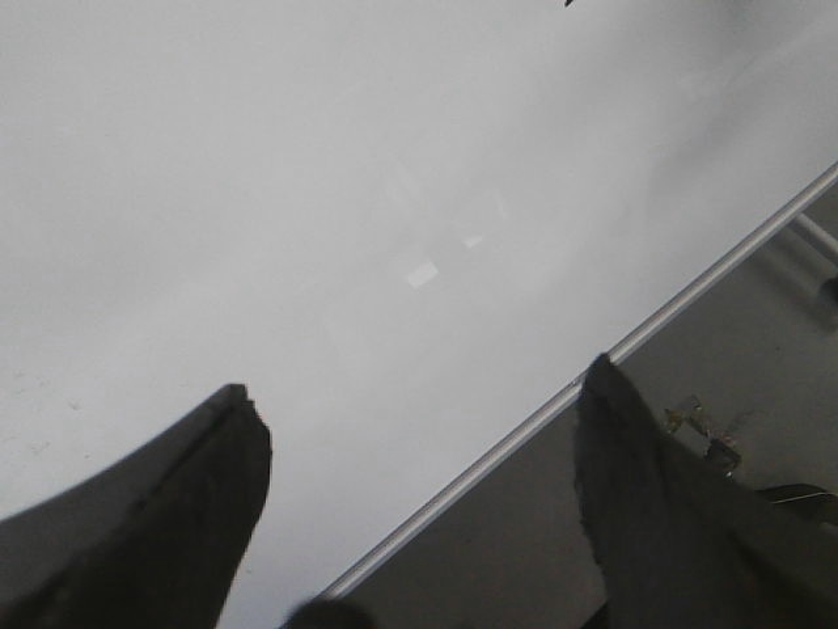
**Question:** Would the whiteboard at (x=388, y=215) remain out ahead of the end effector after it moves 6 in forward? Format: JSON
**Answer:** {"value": true}

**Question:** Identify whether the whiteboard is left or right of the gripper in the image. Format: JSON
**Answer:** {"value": "left"}

